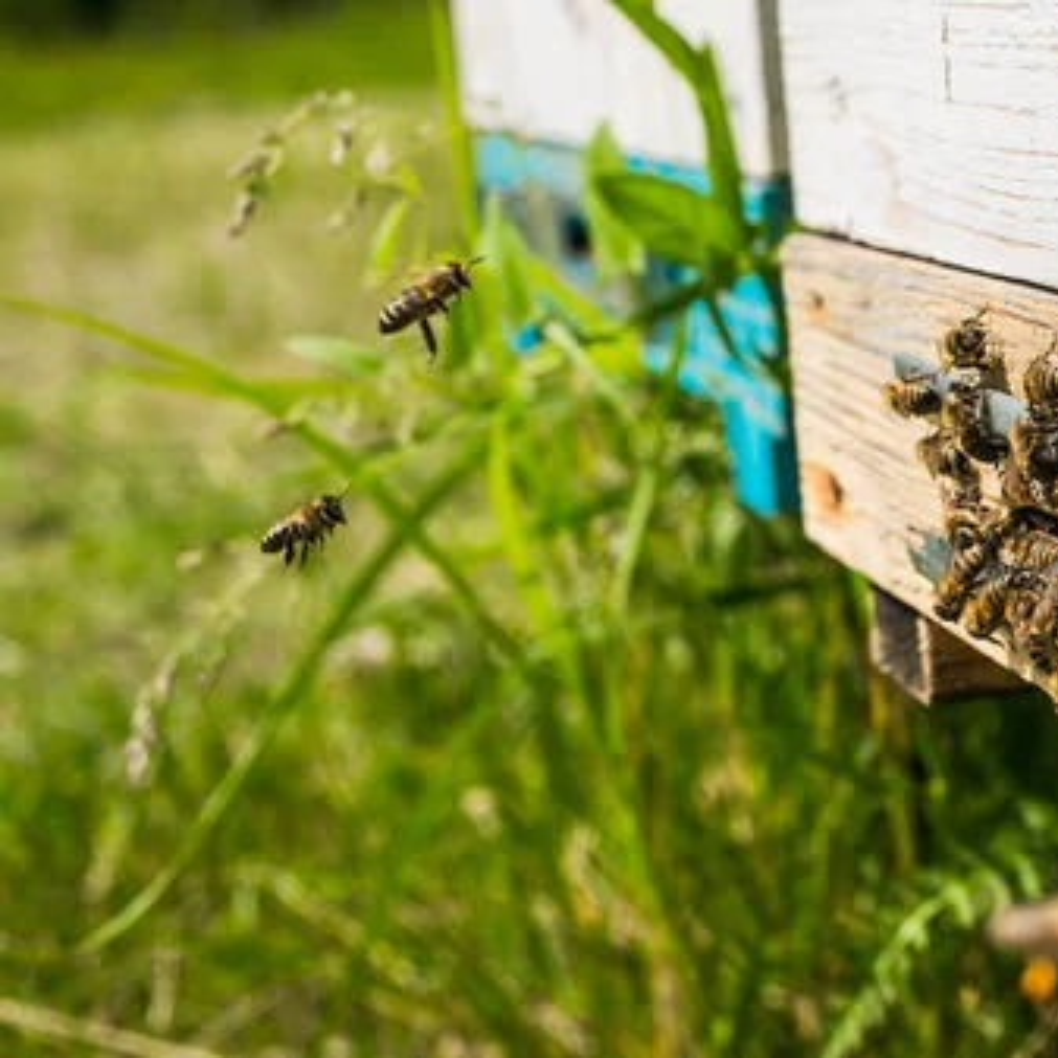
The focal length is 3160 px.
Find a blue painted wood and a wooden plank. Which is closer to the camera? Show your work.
Blue painted wood: pixel (704, 340), depth ≈ 141.7 cm
Wooden plank: pixel (930, 657), depth ≈ 121.9 cm
Depths: 121.9 < 141.7
Closer: wooden plank
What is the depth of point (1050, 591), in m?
1.042
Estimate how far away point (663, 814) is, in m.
1.467
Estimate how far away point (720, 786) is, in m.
1.501
